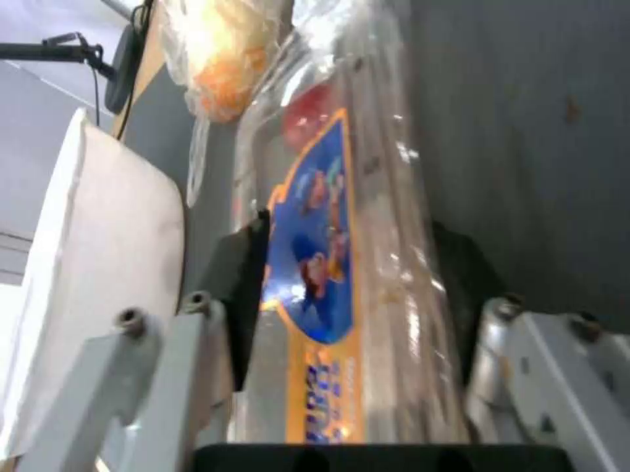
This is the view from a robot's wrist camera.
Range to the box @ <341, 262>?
134mm

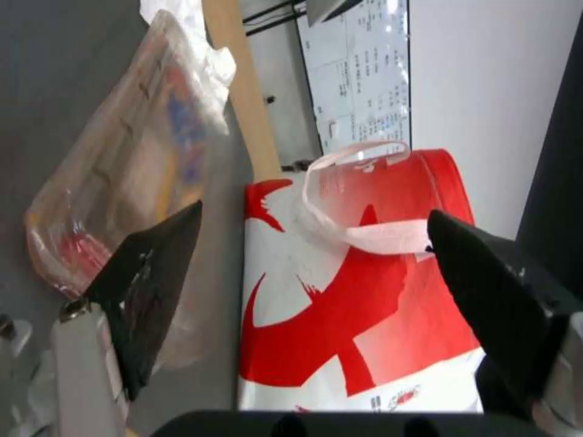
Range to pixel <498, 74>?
2659mm

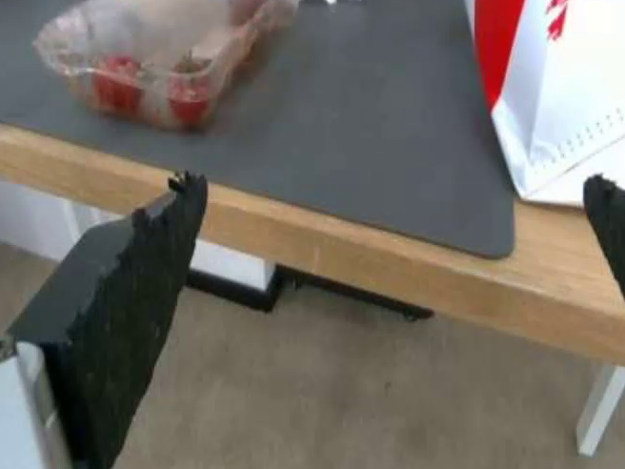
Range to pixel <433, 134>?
293mm

